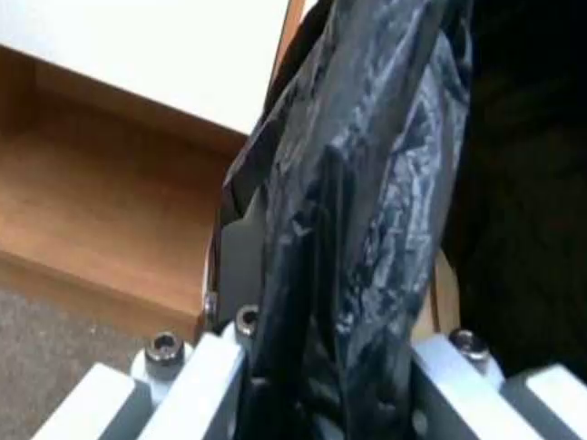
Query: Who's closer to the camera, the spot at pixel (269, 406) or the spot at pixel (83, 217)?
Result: The nearer one is the spot at pixel (269, 406).
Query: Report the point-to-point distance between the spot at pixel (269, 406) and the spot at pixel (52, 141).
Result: My estimate is 66 cm.
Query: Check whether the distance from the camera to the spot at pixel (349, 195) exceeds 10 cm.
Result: no
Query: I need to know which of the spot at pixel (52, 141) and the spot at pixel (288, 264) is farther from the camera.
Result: That's the spot at pixel (52, 141).
